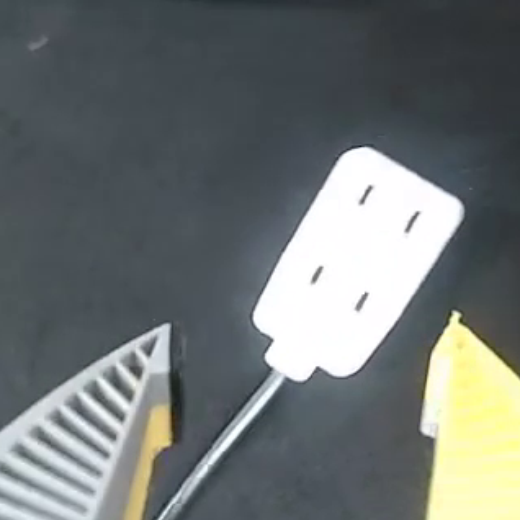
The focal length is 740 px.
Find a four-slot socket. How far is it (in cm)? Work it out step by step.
Position in the image: (357, 260)
Opposite edges: (288, 376), (410, 172)
Size in the image = √((410 − 288)² + (376 − 172)²) = 238 px
Real size ≈ 5.8 cm
Distance from the camera = focal length × real size / size in the image = 740 × 5.8 / 238 = 18.0 cm
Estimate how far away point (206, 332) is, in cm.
19.4
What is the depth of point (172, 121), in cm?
19.7
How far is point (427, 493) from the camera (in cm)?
18.5
